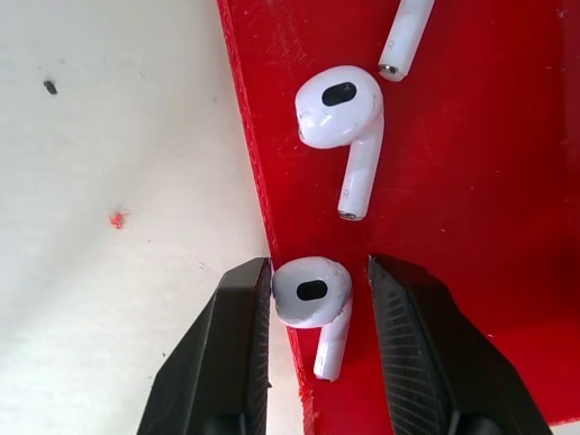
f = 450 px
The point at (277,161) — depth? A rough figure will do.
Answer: about 10 centimetres
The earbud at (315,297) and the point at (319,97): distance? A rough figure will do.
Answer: about 4 centimetres
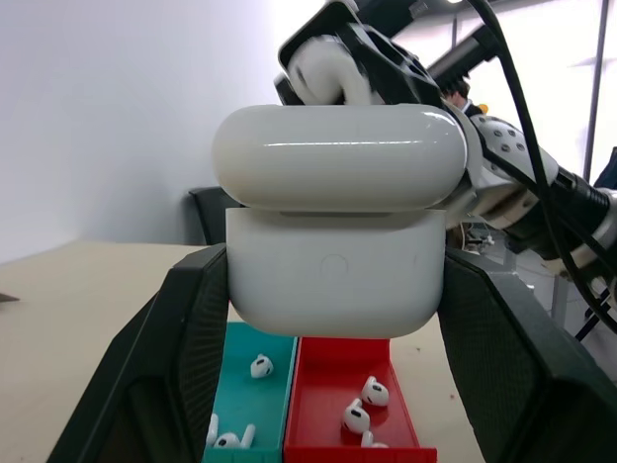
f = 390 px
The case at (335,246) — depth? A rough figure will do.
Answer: about 9 centimetres
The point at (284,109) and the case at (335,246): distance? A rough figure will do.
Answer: about 3 centimetres
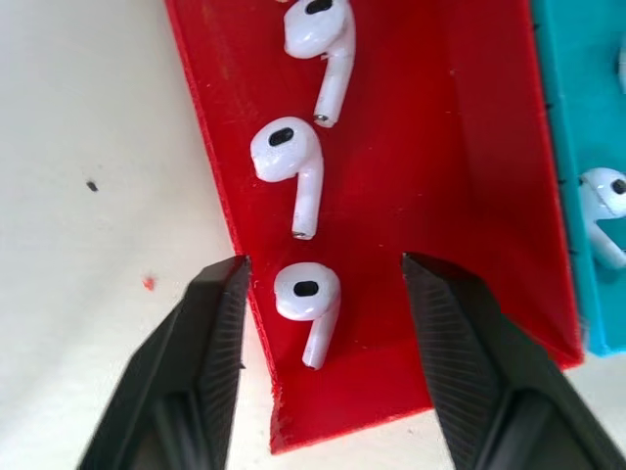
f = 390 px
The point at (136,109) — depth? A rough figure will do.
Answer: about 14 centimetres
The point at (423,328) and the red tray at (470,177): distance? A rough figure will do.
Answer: about 7 centimetres
